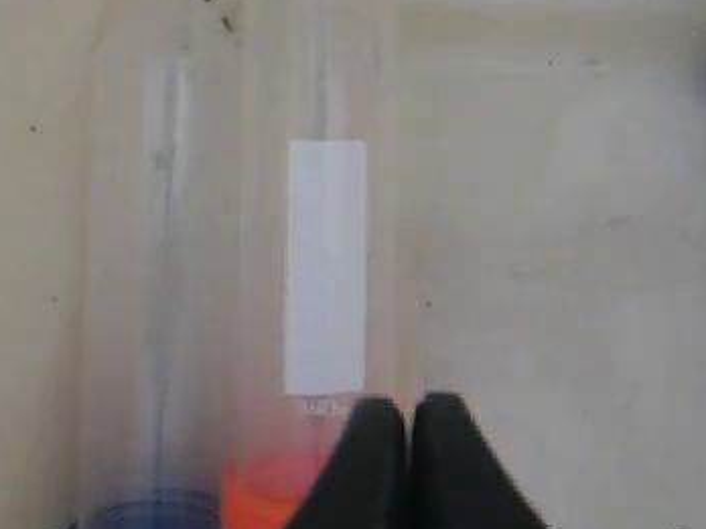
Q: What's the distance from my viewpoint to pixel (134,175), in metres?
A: 0.201
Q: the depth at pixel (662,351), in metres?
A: 0.194
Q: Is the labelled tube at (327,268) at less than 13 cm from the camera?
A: no
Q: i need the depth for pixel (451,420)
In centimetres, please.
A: 11.0
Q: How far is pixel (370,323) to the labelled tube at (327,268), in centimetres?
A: 1.4
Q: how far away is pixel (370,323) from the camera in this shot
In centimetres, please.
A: 20.2
